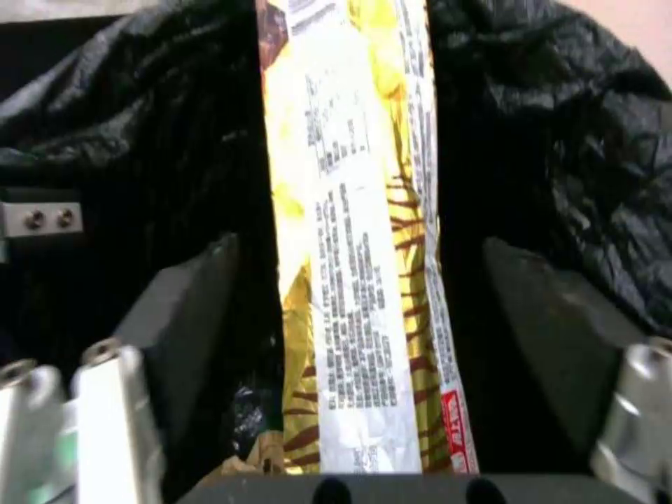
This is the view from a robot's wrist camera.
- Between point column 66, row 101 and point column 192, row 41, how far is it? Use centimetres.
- 6.2 centimeters
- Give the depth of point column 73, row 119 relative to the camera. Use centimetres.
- 15.1 centimeters
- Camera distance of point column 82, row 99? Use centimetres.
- 15.1 centimeters
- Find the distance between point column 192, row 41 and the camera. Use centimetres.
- 17.7 centimeters
